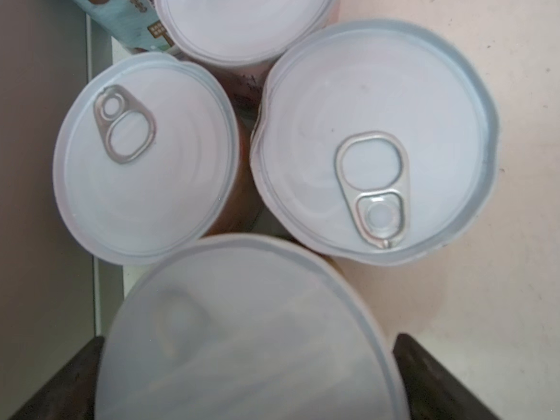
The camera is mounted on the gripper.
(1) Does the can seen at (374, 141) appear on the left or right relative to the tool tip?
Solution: right
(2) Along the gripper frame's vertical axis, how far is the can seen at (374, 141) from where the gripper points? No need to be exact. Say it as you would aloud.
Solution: five centimetres up
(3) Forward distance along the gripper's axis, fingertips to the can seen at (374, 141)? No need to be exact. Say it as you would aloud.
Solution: three centimetres
